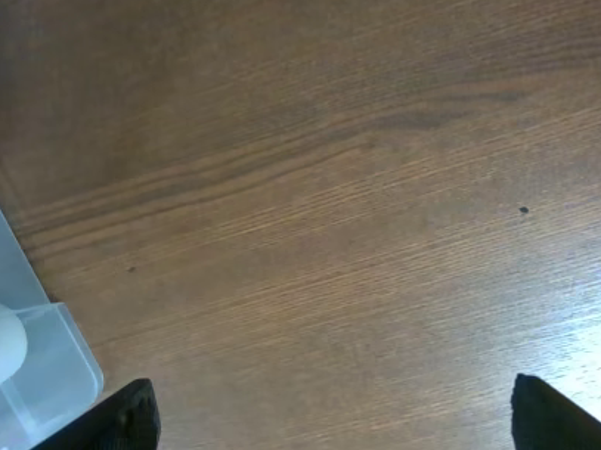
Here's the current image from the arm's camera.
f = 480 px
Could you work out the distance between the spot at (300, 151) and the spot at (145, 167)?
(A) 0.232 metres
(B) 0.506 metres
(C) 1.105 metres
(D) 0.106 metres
(D) 0.106 metres

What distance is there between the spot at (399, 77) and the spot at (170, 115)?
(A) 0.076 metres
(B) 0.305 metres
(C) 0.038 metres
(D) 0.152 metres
(D) 0.152 metres

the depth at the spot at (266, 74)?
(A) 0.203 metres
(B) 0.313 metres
(B) 0.313 metres

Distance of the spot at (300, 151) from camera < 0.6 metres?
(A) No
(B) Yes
(B) Yes

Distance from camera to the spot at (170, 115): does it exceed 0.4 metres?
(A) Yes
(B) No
(B) No

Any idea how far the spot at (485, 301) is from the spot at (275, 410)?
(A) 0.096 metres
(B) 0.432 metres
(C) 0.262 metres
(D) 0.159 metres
(D) 0.159 metres

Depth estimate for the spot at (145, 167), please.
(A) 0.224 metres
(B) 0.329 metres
(B) 0.329 metres

